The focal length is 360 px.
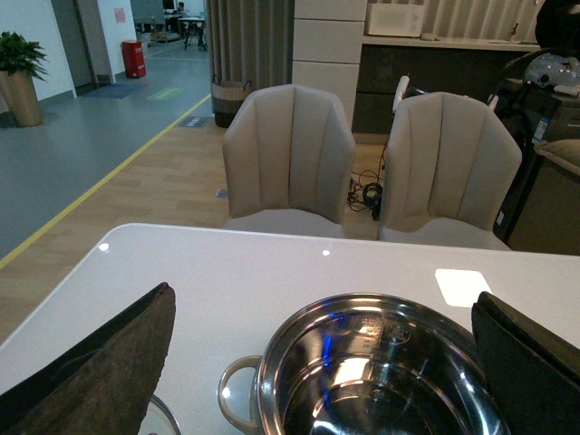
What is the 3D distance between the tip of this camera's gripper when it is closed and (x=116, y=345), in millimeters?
53

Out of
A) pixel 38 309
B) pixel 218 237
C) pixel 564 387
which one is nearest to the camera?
pixel 564 387

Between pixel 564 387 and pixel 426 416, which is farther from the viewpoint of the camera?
pixel 426 416

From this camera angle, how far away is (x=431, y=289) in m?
0.660

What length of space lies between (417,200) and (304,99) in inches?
22.94

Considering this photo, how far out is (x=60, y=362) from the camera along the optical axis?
6.7cm

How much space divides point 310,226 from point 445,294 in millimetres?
762

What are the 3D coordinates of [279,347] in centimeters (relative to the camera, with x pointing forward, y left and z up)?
(36.4, 0.9, -12.6)

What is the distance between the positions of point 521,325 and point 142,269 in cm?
68.1

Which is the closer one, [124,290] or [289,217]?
[124,290]

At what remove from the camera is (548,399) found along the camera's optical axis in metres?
0.075

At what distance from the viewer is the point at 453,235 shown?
1.344 m

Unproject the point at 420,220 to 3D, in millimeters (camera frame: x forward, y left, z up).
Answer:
(1427, -522, 7)

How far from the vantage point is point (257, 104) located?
1.334 metres

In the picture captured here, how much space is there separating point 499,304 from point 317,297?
0.551 meters

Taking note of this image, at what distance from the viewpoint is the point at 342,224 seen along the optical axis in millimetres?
1398

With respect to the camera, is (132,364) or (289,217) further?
(289,217)

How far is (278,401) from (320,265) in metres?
0.395

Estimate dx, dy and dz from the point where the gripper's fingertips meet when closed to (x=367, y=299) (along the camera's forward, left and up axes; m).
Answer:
(0.311, -0.081, -0.067)

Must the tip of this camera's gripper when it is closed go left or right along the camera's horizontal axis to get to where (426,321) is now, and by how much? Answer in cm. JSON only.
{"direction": "right", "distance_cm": 14.1}

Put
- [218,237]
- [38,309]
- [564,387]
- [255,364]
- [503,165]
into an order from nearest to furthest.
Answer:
1. [564,387]
2. [255,364]
3. [38,309]
4. [218,237]
5. [503,165]

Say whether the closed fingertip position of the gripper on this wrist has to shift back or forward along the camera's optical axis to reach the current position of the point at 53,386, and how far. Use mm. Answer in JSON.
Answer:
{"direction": "back", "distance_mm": 40}

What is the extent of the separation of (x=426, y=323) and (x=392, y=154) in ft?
3.155

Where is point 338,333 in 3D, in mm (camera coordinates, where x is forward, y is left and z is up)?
(406, -56, -124)

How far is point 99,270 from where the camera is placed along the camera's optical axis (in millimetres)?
668

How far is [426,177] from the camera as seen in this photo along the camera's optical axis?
137.4cm

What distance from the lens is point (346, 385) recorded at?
1.363 feet
